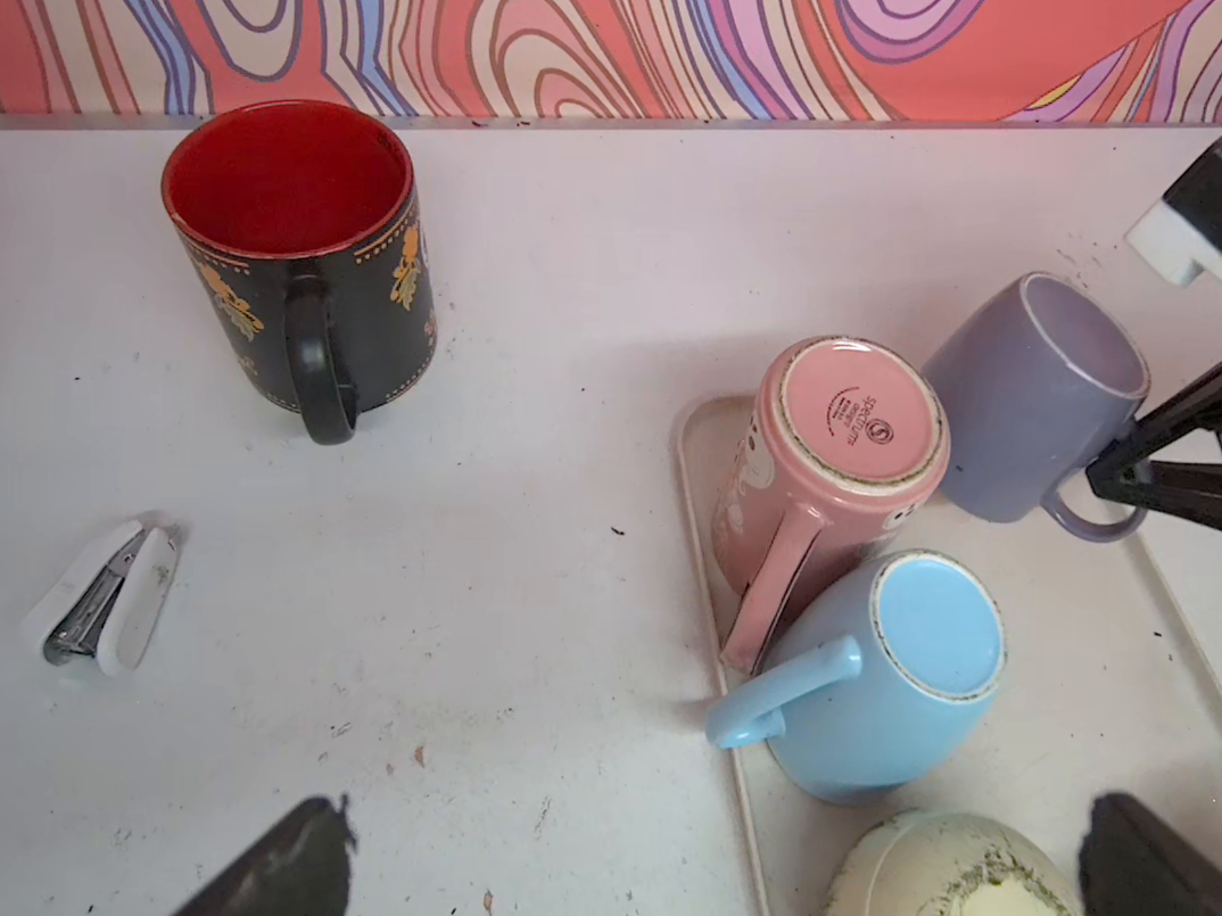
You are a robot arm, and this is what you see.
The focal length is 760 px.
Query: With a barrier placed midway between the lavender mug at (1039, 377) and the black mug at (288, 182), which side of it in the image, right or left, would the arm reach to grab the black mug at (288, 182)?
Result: Left.
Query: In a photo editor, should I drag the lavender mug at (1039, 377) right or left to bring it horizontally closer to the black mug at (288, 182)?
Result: Left.
